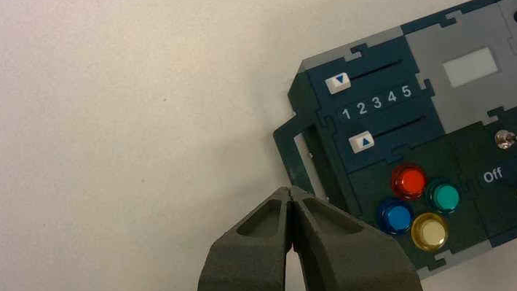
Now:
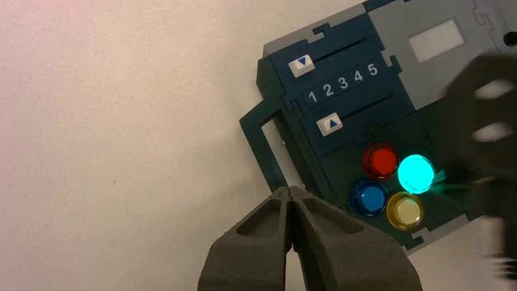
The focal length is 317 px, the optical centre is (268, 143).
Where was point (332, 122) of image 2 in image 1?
[365, 141]
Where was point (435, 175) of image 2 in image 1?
[461, 199]
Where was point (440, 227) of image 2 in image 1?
[464, 251]
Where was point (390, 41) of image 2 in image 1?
[425, 64]
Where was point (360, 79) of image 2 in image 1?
[394, 99]
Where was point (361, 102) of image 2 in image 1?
[393, 122]
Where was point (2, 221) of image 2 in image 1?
[35, 210]
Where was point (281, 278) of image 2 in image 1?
on the gripper
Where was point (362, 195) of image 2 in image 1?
[389, 214]
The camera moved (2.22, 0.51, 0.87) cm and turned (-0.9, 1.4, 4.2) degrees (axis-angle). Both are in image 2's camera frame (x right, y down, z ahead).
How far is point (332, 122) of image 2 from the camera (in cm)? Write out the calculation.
Same point in image 1: (365, 141)
Lens distortion: small
Corrected for the turn = (365, 141) rotated by (0.9, -1.4, -4.2) degrees = (356, 129)
Shift in x = 356 - 332 = 24 px
Pixels from centre = 356 - 268 = 88 px
Depth = (focal length * move right - pixels from centre * move ahead) / shift = (317 * 2.22 - 88 * 0.87) / 24 = (703.74 - 76.56) / 24 = 627.18 / 24 = 26.1 cm
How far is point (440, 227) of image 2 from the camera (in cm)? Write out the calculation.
Same point in image 1: (464, 251)
Lens distortion: small
Corrected for the turn = (464, 251) rotated by (0.9, -1.4, -4.2) degrees = (460, 230)
Shift in x = 460 - 440 = 20 px
Pixels from centre = 460 - 268 = 192 px
Depth = (focal length * move right - pixels from centre * move ahead) / shift = (317 * 2.22 - 192 * 0.87) / 20 = (703.74 - 167.04) / 20 = 536.7 / 20 = 26.8 cm
